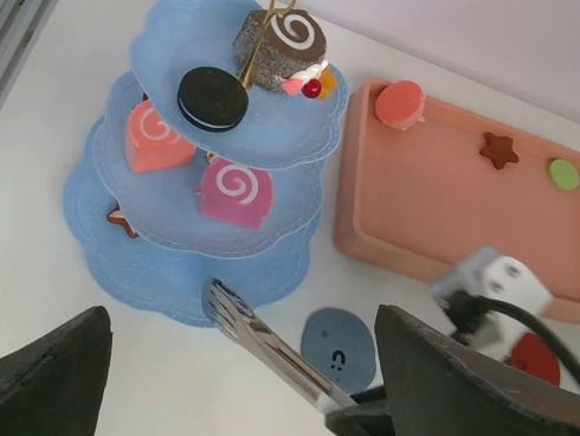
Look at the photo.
Query: Would a ruler show the black cookie as wider than 0.03 m? Answer in JSON.
Result: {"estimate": true}
Query: How far into the scene is the black cookie, counting from the camera in m? Roughly is fine. Answer in JSON.
Result: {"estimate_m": 0.33}
Query: The brown swirl roll is how far from the camera in m? Roughly is fine. Answer in JSON.
Result: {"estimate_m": 0.33}
